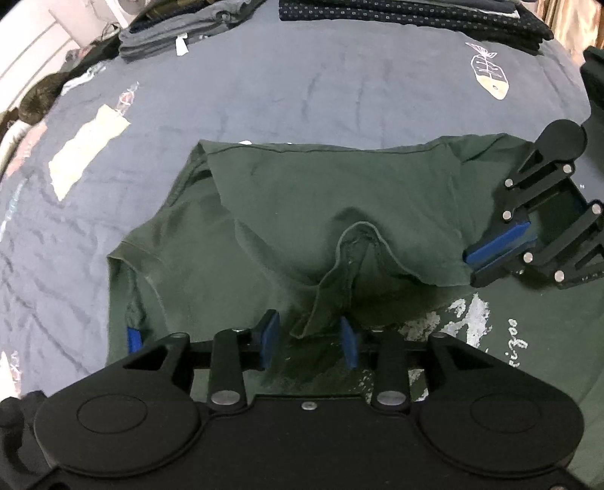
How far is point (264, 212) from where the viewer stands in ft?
0.583

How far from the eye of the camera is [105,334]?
0.220 m

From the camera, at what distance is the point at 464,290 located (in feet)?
0.572

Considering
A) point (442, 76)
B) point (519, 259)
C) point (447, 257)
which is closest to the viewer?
point (519, 259)

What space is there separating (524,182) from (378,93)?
0.189 meters

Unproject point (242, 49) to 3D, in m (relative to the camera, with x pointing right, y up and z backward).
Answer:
(-0.108, 0.322, -0.363)

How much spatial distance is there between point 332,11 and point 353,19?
3.7cm

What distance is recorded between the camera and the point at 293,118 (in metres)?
0.282

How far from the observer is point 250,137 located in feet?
0.921

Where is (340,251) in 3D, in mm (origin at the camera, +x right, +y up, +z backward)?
(18, -1, -162)

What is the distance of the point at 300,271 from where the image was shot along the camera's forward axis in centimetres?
16.9

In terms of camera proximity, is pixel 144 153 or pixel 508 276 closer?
pixel 508 276

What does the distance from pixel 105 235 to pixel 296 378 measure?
27.4 centimetres

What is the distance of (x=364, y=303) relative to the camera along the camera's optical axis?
17.6 cm

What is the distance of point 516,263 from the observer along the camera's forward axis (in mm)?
152

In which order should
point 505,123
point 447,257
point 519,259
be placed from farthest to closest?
1. point 505,123
2. point 447,257
3. point 519,259

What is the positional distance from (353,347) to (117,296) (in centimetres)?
22.2

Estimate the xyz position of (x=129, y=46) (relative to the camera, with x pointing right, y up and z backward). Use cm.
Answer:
(-42.3, 47.8, -43.1)

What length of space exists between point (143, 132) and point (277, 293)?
1.076 feet

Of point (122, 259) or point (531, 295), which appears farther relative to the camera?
point (122, 259)

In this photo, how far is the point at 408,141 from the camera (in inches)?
9.74

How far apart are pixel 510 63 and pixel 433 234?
35.5 centimetres
